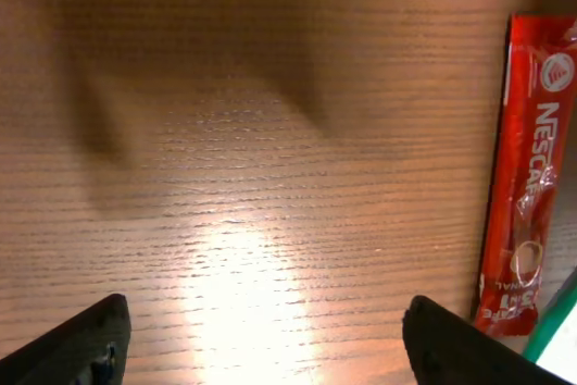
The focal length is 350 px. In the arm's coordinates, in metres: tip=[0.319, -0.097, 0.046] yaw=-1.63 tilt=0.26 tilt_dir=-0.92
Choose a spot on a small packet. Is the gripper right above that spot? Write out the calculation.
Small packet: pixel (548, 37)
Where the gripper would land: (235, 231)
Gap right in the picture ~ 0.132 m
Gap up in the picture ~ 0.080 m
Picture right, in the arm's axes = (cos(yaw), sin(yaw)) = (cos(-1.63), sin(-1.63)) = (-0.059, -0.998)
Picture up, in the arm's axes = (-sin(yaw), cos(yaw)) = (0.998, -0.059)
Move = gap right * picture right + gap up * picture up = 0.132 * (-0.059, -0.998) + 0.080 * (0.998, -0.059) = (0.072, -0.136) m
New position = tip + move = (0.319, -0.097) + (0.072, -0.136) = (0.391, -0.233) m
Length of the move = sqrt(0.072**2 + (-0.136)**2) = 0.154 m
Lined up (within 0.02 m)? 0.154 >= 0.02, so no
